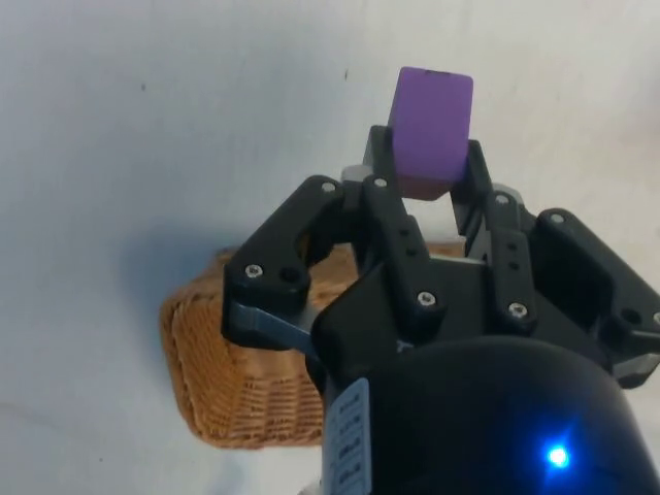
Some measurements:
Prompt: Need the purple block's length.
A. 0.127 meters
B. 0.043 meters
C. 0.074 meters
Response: B. 0.043 meters

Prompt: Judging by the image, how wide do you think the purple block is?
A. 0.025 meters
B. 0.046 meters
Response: A. 0.025 meters

